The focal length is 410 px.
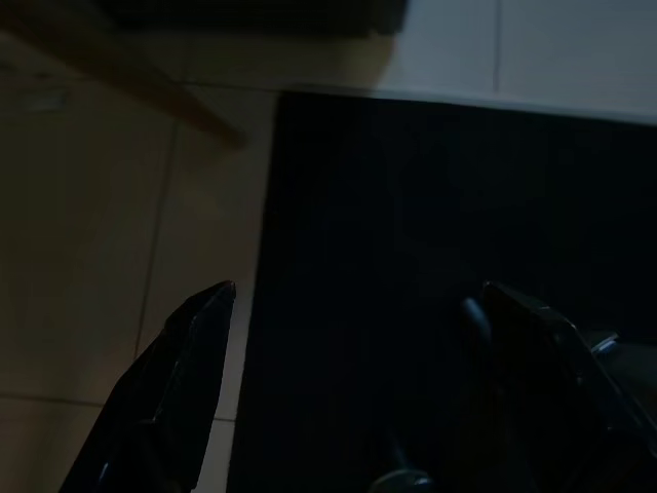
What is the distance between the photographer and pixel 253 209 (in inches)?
24.88

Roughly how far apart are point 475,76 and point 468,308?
0.36m

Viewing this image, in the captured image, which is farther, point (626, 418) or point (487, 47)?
point (487, 47)

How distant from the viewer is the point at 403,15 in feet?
2.15

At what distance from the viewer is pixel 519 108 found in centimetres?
63.5

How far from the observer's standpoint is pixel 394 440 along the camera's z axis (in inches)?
22.14

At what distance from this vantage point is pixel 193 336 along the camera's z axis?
8.3 centimetres

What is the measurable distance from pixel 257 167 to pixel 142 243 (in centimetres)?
21.6

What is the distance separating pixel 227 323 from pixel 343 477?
540 millimetres

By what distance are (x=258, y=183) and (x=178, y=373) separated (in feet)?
1.90

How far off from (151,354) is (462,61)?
69.9 cm

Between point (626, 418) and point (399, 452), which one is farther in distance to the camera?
point (399, 452)

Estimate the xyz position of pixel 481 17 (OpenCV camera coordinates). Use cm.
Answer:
(24.9, -37.2, 65.9)

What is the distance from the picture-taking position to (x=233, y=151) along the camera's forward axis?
645mm

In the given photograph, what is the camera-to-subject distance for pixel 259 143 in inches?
25.20

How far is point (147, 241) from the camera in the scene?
2.096 ft

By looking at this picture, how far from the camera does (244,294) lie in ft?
2.02

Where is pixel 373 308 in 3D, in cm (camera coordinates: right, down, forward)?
(6.4, 8.8, 59.2)

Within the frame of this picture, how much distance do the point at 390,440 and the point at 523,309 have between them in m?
0.54

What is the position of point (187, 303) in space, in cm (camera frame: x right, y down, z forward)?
(-3.2, 1.3, 9.4)
